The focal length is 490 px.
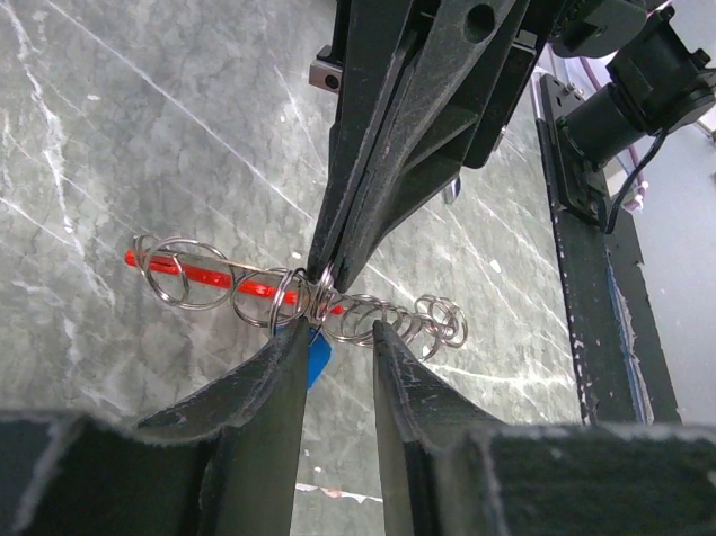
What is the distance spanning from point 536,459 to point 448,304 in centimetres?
27.7

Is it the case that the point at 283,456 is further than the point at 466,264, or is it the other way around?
the point at 466,264

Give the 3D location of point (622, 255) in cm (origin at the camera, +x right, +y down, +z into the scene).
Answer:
(25.3, -1.2, 46.0)

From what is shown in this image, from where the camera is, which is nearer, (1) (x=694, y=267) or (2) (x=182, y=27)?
(2) (x=182, y=27)

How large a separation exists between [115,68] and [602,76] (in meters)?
0.609

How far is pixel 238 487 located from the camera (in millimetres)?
63

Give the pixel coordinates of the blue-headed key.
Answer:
(320, 356)

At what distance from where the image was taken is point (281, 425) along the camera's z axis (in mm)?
96

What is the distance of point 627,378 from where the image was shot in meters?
0.378

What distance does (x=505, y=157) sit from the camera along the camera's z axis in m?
0.436

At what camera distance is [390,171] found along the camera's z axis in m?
0.134

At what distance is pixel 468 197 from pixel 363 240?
26.1cm

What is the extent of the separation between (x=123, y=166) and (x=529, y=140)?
1.224 feet

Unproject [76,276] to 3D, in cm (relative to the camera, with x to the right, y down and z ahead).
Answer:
(-12.0, 0.4, 20.6)

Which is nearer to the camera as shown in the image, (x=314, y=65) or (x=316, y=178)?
(x=314, y=65)

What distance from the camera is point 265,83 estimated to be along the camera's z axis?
31.8cm

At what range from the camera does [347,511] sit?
0.221 m

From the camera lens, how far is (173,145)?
0.855 ft
